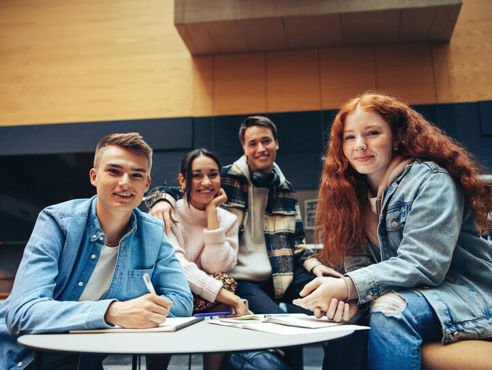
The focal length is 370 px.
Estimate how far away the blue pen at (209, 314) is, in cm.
125.9
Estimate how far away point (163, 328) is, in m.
0.97
